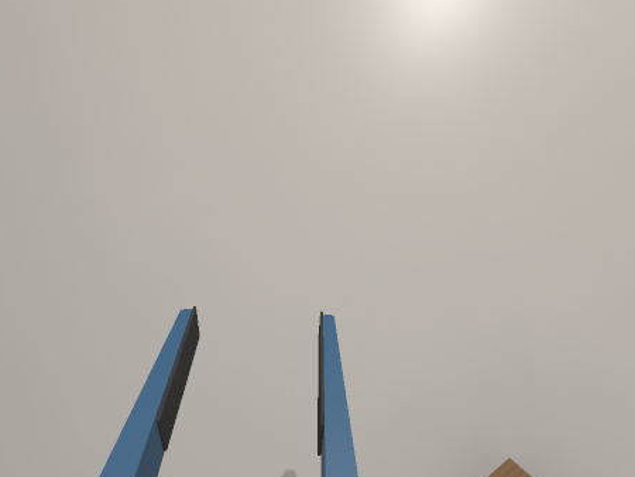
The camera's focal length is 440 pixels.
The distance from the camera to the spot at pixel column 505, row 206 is 147 mm.
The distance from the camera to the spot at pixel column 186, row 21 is 167 mm.
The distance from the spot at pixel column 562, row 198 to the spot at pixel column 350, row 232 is 71 mm.
